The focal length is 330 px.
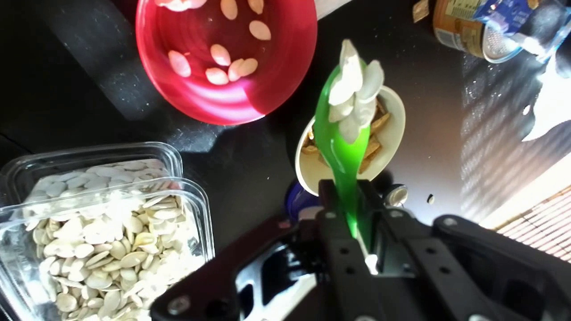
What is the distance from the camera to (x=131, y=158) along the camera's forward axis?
27.2cm

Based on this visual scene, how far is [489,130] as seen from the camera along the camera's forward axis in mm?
495

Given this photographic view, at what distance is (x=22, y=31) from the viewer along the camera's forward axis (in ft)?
0.65

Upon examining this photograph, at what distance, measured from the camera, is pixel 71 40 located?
21.2cm

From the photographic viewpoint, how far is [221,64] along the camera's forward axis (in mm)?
261

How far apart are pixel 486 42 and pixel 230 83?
0.23 metres

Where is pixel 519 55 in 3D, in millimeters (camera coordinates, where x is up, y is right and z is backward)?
(140, 300, -425)

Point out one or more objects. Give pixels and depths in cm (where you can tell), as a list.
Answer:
- transparent bowl [206, 222]
- green spoon [341, 156]: 15.4 cm
- pink bowl [214, 109]: 24.6 cm
- cream bowl [395, 138]: 31.1 cm

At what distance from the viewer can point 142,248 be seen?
0.28m

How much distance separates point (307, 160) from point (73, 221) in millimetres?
197

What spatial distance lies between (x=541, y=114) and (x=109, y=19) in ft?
1.99

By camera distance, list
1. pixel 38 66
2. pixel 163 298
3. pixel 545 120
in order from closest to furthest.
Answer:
pixel 163 298, pixel 38 66, pixel 545 120

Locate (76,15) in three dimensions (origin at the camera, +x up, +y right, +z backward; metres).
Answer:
(0.093, -0.133, -0.206)

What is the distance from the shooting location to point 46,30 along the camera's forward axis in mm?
203

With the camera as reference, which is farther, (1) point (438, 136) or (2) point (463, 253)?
(1) point (438, 136)

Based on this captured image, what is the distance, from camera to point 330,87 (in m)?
0.15

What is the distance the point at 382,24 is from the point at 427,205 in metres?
0.34
